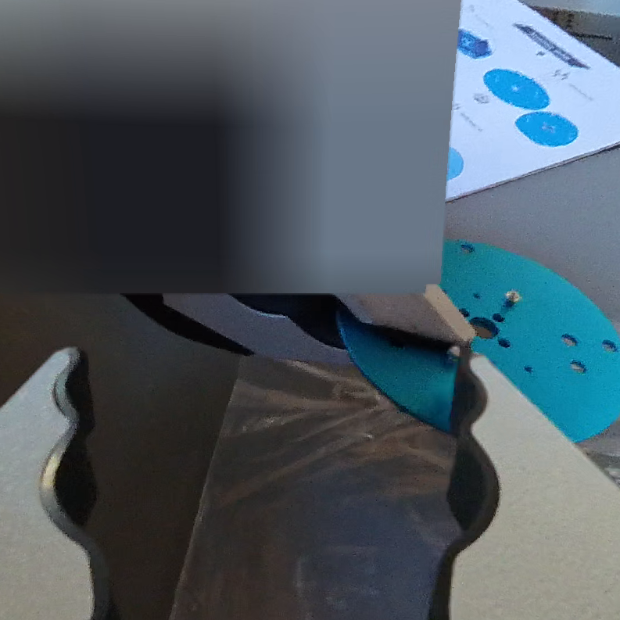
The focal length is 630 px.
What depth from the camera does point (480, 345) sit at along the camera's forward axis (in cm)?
17.0

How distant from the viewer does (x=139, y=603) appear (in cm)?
19.1

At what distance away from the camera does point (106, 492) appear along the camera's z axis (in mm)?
221

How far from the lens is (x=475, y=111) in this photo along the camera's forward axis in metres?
0.41

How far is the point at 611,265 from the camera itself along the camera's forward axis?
319 mm

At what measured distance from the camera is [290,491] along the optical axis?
0.734ft
